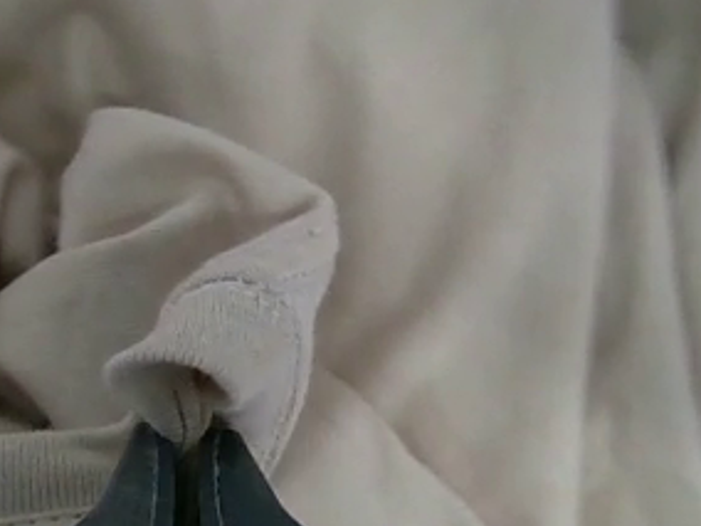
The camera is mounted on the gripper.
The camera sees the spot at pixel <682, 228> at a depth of 20.8 cm.
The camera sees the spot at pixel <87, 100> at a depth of 18.1 cm.
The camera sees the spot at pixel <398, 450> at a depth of 19.4 cm.
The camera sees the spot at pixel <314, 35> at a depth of 18.4 cm.
